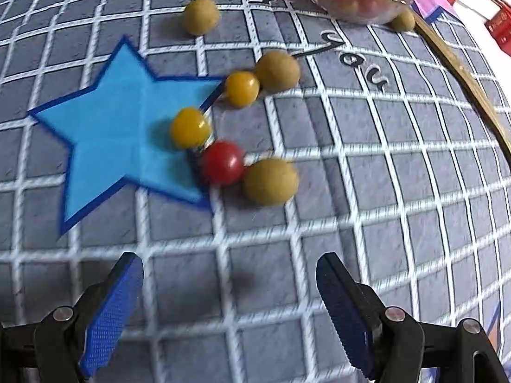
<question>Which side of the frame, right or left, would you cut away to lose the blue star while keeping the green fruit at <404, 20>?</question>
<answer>Left</answer>
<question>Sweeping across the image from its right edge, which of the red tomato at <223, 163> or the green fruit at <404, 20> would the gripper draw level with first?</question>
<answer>The green fruit</answer>
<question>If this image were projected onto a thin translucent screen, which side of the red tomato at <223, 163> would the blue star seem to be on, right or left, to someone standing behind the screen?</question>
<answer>Right</answer>
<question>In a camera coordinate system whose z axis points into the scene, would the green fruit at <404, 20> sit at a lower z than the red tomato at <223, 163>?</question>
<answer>No</answer>
